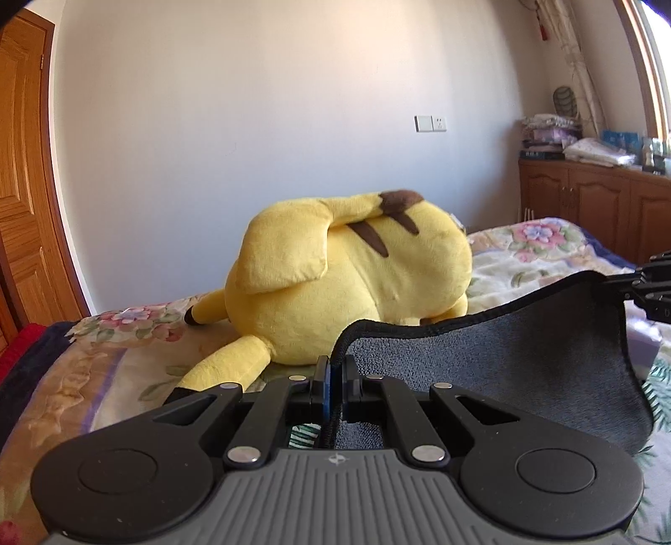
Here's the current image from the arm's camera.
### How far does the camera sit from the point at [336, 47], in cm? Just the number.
113.7

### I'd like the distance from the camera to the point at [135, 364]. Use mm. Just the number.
434

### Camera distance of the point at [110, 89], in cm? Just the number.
95.1

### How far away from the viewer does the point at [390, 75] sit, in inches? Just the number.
48.5

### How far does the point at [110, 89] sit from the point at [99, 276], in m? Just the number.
0.964

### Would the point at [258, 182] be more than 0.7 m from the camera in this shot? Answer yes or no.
Yes

